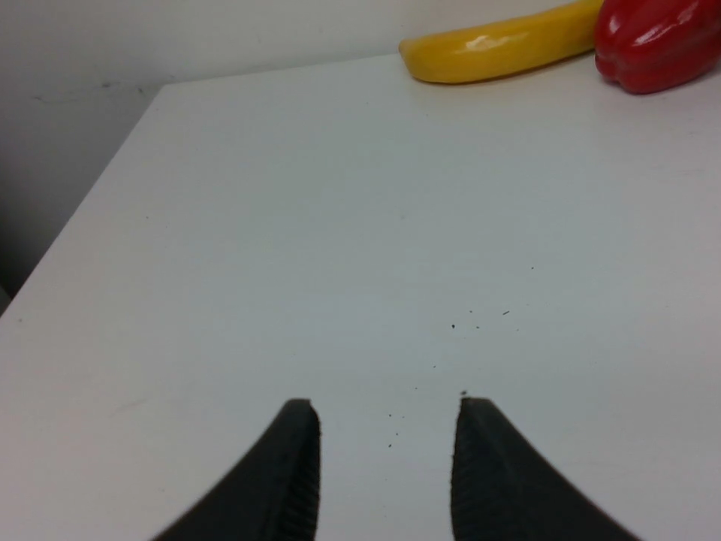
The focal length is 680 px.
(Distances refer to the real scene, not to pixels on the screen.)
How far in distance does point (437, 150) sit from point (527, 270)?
0.408 ft

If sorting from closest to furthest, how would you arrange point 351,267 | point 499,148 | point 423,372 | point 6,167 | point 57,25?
1. point 423,372
2. point 351,267
3. point 499,148
4. point 57,25
5. point 6,167

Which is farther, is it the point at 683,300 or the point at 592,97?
the point at 592,97

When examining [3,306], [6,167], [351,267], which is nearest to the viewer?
[351,267]

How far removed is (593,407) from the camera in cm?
26.7

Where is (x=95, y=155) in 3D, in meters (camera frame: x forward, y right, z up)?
(0.640, -0.246, 0.107)

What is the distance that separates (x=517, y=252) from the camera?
0.342 metres

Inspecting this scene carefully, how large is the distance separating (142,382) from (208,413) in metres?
0.044

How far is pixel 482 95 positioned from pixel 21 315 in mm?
319

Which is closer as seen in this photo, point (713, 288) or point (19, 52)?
point (713, 288)

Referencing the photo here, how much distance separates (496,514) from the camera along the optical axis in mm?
86

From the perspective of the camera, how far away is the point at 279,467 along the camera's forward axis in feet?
0.294

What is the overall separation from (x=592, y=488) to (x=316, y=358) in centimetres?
13.2

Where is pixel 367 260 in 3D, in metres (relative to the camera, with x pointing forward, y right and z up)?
(0.360, 0.004, 0.005)

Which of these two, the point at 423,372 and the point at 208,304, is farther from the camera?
the point at 208,304

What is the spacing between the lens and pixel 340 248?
37.2 centimetres

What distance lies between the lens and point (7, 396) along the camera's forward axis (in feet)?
1.105

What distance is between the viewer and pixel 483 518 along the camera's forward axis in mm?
93

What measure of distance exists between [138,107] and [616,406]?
485 mm

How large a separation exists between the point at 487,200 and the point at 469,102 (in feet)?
0.366

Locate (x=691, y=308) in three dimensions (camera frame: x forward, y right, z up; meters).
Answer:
(0.294, 0.144, -0.017)

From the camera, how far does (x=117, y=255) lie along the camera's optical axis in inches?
16.04

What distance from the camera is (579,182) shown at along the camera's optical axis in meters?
0.375
